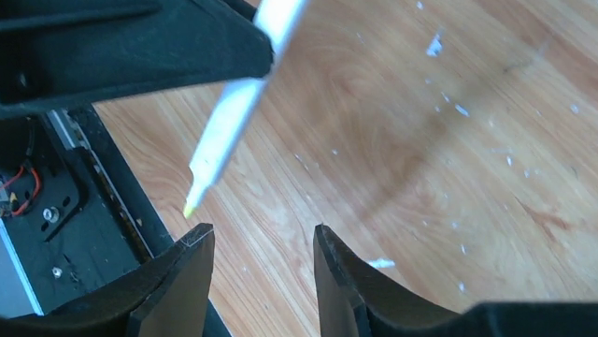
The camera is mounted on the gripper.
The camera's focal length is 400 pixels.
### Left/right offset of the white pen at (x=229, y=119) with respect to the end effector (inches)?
0.4 inches to the left

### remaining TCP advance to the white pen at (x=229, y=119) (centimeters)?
2.1 centimeters

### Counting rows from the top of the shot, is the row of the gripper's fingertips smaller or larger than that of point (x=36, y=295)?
smaller

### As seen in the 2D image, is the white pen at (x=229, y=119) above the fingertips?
yes

